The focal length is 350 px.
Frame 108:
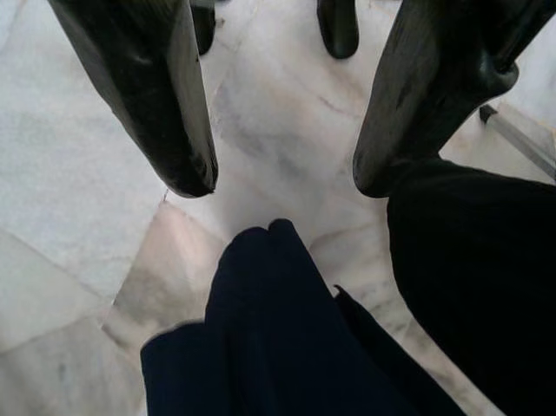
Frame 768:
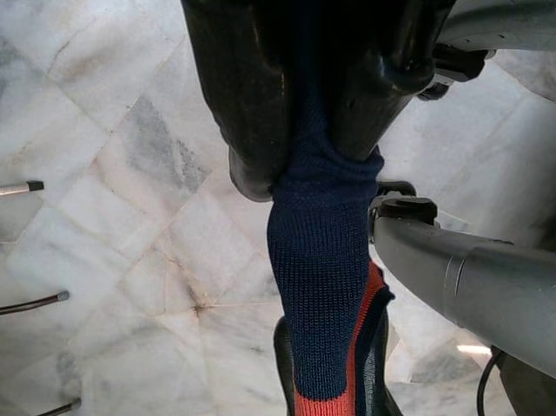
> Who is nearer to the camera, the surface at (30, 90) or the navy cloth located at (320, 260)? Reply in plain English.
The navy cloth located at (320, 260) is the nearer one.
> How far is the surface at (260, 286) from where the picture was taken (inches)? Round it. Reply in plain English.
36 inches from the camera.
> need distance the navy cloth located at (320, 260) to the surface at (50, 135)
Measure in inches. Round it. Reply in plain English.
About 39 inches.
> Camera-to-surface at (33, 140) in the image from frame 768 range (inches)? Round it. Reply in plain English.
34 inches, roughly.
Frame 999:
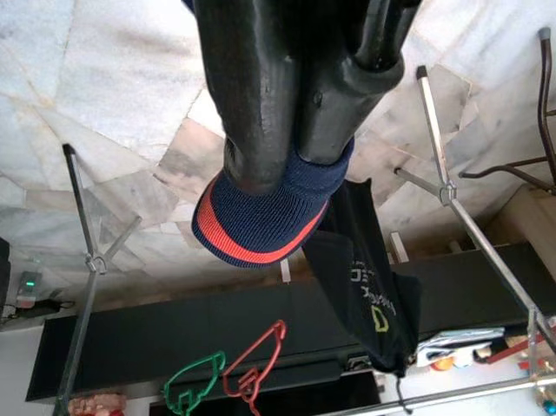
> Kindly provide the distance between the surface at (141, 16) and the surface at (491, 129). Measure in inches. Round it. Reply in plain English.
About 47 inches.
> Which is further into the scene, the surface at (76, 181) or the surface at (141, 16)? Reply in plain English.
The surface at (76, 181) is the farther one.
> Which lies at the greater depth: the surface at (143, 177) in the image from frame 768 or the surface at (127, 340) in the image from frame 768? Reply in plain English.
I think the surface at (127, 340) in the image from frame 768.
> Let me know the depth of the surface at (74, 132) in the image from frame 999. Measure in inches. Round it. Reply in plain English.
Somewhere near 39 inches.
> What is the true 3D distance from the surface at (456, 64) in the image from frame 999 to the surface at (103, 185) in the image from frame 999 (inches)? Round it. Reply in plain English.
About 47 inches.
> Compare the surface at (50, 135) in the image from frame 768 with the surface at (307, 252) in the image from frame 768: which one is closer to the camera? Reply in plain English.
The closer one is the surface at (307, 252) in the image from frame 768.
